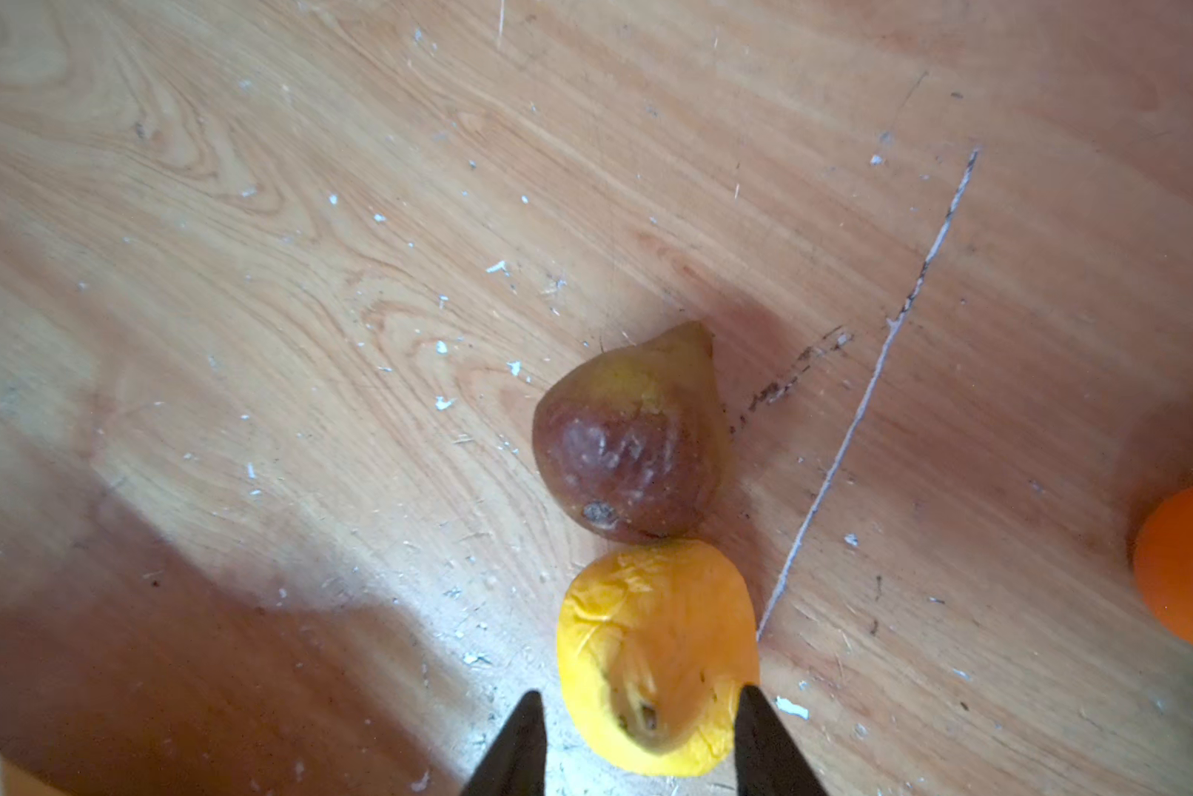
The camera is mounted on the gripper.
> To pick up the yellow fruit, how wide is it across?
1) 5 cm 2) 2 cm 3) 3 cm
1) 5 cm
